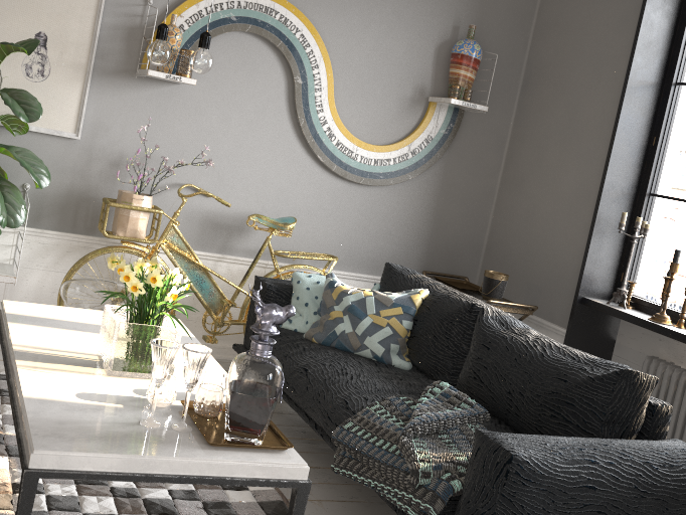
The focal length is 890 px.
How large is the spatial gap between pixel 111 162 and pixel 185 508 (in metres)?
2.19

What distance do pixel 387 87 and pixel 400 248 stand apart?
0.98 m

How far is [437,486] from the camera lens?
9.17ft

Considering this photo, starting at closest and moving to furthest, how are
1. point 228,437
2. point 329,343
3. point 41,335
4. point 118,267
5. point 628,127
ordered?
point 228,437 → point 118,267 → point 41,335 → point 329,343 → point 628,127

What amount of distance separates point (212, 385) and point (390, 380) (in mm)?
1327

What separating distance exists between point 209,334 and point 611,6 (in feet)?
9.42

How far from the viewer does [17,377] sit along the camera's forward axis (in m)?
2.53

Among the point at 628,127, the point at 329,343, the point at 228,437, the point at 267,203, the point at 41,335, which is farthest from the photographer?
the point at 267,203

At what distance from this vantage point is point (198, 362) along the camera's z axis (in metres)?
2.35

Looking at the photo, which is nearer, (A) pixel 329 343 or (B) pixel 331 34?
(A) pixel 329 343

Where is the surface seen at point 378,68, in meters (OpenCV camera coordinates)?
(0.21, -1.10, 5.15)

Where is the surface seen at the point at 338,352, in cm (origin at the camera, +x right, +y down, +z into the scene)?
(-2, 43, 405)

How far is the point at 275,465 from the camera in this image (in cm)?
232

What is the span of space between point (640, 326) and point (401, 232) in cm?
154

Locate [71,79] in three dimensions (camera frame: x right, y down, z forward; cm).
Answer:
(-139, -91, 445)

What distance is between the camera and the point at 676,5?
4.69m

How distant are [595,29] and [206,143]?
225 centimetres

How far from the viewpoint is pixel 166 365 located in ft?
7.69

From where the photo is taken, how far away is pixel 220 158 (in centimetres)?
488

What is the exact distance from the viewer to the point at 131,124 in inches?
182

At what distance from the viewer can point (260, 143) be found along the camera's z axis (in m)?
4.95

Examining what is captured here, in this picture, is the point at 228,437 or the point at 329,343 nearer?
the point at 228,437
